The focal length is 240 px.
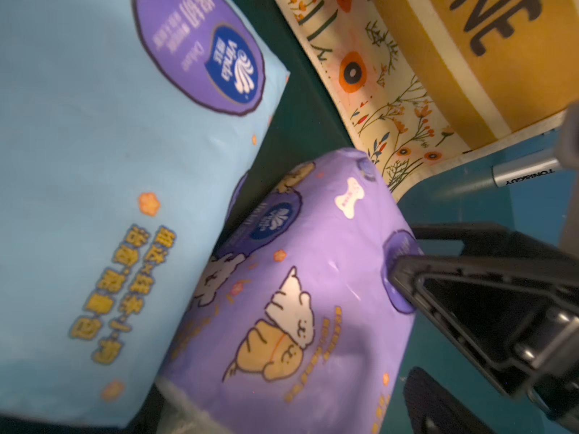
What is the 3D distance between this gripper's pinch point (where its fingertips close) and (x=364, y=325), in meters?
0.036

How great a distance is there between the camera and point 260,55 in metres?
0.094

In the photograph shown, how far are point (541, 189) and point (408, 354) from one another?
23.14 inches

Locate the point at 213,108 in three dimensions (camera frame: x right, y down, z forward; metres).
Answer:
(-0.024, -0.032, 0.077)

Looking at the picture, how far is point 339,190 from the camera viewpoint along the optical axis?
4.32 inches

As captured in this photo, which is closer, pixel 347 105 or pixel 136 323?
pixel 136 323

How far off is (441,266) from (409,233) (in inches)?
1.01

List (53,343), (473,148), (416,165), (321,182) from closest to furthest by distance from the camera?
(53,343) < (321,182) < (473,148) < (416,165)

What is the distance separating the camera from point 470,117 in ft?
0.590

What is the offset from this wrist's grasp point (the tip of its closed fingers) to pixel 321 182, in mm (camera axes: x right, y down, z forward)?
(16, -68, 19)

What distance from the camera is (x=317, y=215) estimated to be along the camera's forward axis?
0.099 m

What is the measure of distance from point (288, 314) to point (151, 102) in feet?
0.233

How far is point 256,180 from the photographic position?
0.153 metres

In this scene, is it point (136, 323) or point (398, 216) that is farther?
point (398, 216)

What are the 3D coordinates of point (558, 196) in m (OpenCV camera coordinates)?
(0.579, -0.040, 0.530)

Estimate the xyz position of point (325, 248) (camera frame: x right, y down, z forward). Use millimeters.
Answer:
(14, 12, 96)

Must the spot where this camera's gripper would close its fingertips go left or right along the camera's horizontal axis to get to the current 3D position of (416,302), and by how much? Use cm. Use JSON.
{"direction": "right", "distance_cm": 6.5}

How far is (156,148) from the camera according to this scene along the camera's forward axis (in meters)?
0.065

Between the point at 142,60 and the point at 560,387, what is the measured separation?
18.8 cm

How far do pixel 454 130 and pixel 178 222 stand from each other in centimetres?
21.2

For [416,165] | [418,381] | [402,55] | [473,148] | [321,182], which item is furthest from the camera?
[416,165]

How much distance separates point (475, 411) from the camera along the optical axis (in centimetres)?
29.2

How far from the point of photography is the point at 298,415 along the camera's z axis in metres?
0.076

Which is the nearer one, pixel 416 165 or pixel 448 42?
pixel 448 42

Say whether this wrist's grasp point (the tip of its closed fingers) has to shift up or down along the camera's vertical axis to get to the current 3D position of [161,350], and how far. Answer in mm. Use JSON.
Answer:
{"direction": "up", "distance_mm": 22}

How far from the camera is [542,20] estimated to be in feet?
0.435

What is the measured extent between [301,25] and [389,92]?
0.272ft
